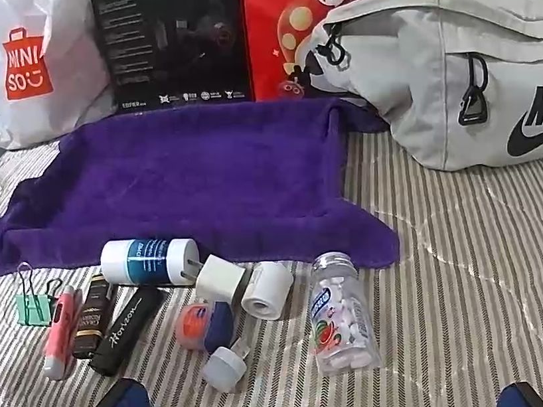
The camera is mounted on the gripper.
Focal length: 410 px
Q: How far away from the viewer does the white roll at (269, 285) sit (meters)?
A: approximately 0.272 meters
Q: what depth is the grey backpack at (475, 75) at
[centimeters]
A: approximately 31.5 centimeters
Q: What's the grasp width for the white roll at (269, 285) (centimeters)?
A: approximately 2.7 centimeters
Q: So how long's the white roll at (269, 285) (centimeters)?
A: approximately 4.1 centimeters
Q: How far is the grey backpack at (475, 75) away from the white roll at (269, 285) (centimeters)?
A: approximately 25.3 centimeters
